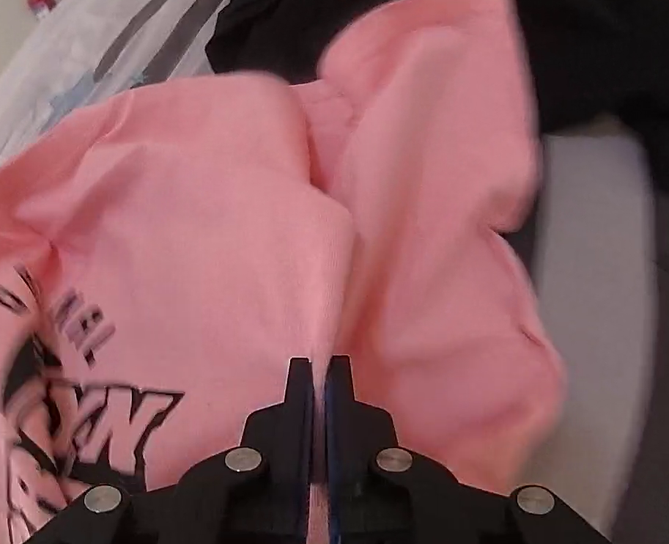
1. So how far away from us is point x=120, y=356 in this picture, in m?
Approximately 0.162 m.
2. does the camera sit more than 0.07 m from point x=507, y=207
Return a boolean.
true
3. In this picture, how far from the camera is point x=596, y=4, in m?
About 0.189 m from the camera.
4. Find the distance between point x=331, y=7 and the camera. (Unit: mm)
Maybe 286 mm.
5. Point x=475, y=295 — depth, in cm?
16.8 cm, roughly.
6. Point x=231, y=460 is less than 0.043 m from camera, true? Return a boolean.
false
